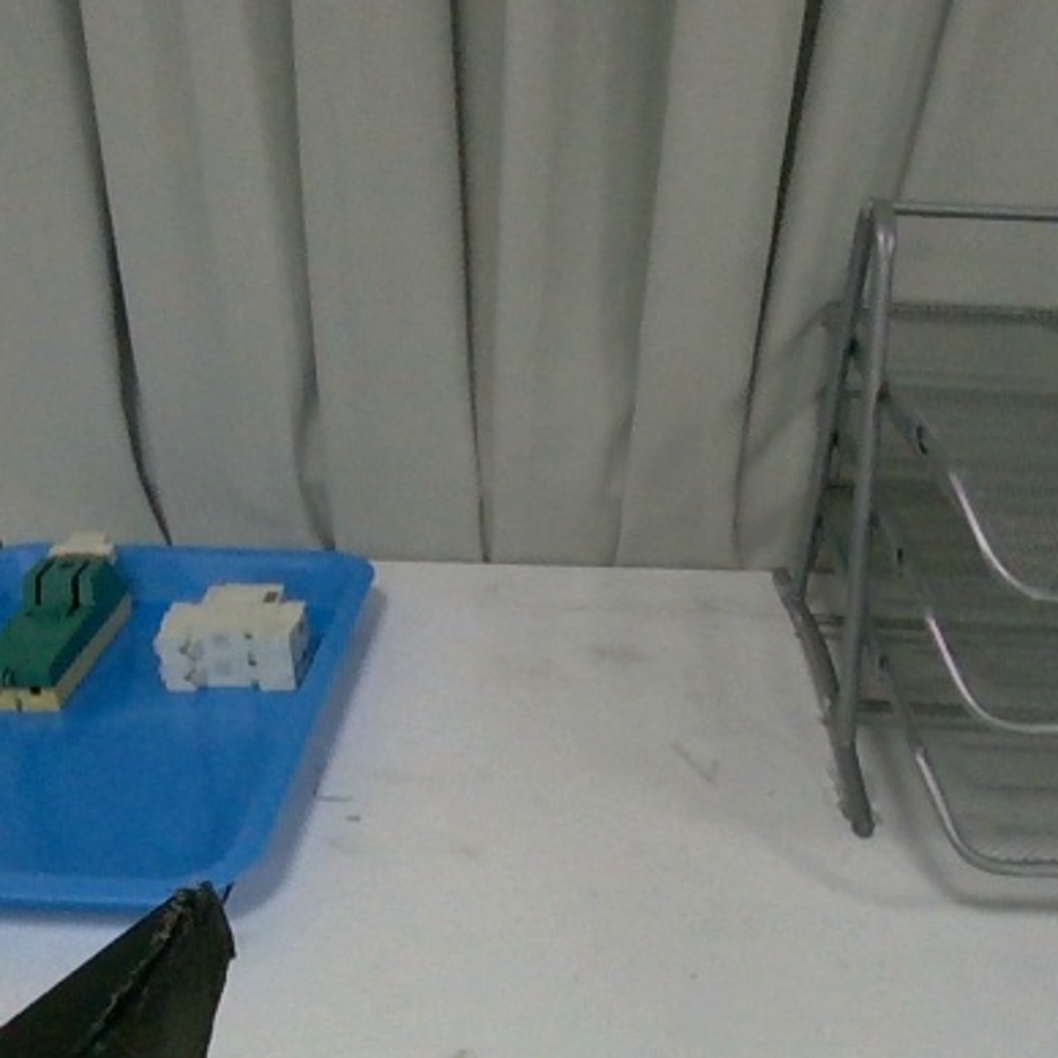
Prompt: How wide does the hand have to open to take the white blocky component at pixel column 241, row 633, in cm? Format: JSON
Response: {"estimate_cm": 8.1}

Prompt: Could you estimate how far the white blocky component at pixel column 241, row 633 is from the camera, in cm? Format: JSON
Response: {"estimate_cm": 58.8}

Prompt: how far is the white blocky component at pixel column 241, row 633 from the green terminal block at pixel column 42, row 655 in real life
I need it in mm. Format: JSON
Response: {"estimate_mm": 109}

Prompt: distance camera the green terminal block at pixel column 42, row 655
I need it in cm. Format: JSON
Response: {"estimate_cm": 58.8}

